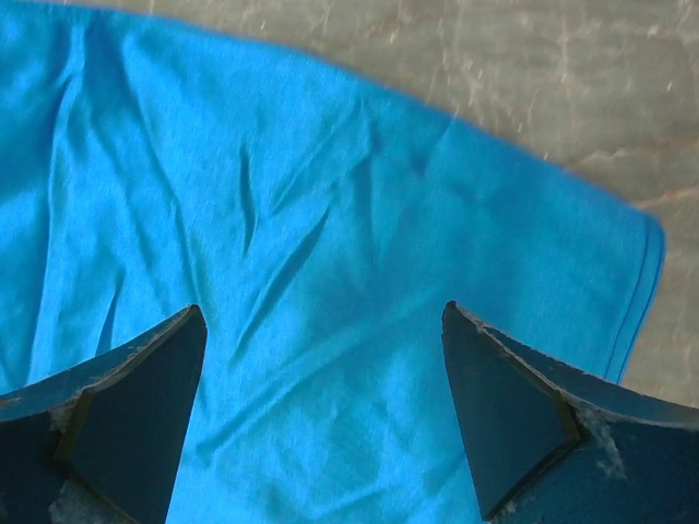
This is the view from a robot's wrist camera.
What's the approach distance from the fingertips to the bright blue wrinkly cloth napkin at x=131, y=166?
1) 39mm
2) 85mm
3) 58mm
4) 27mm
2) 85mm

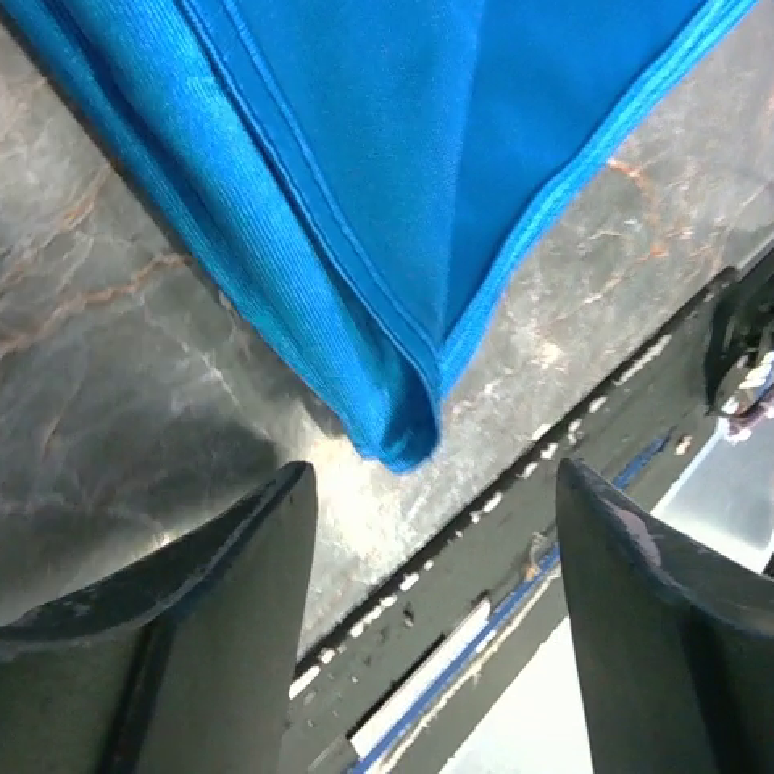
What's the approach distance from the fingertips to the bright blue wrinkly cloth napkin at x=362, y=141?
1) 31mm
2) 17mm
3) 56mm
1) 31mm

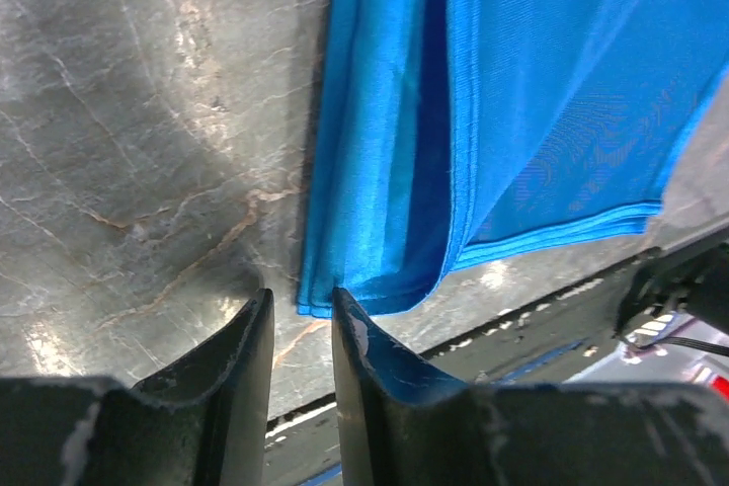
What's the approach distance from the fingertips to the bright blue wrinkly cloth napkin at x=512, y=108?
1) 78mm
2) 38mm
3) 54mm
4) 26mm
3) 54mm

